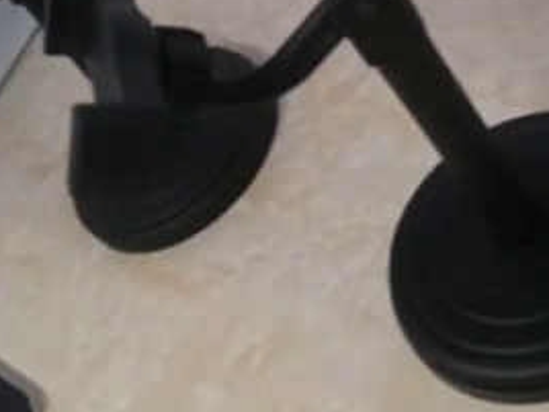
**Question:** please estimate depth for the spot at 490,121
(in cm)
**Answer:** I'd estimate 41.5 centimetres.

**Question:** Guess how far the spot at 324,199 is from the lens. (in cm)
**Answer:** Roughly 43.9 centimetres.

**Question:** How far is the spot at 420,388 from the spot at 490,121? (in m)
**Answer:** approx 0.116 metres

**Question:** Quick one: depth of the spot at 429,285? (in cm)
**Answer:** Looks like 36.7 centimetres.

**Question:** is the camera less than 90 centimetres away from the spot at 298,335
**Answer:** yes

